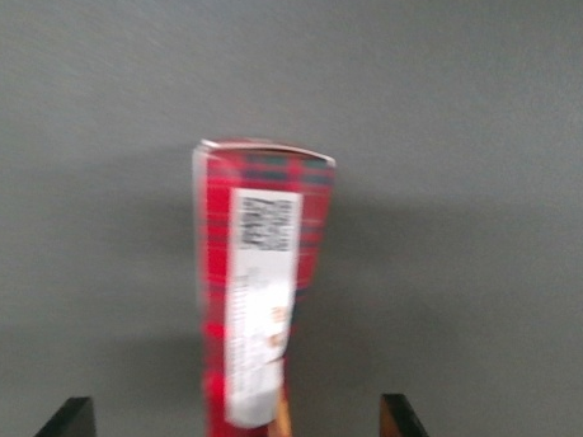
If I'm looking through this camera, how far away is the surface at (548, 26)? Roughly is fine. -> Around 252 mm.
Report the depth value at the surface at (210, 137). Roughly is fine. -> 239 mm.
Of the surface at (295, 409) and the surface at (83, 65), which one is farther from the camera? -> the surface at (295, 409)
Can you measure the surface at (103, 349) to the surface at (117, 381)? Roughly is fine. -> approx 19 mm
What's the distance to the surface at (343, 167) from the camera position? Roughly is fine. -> 250 mm or so.
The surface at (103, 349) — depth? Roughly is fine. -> Around 249 mm.
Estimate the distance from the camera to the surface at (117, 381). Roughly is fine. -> Roughly 252 mm from the viewpoint.
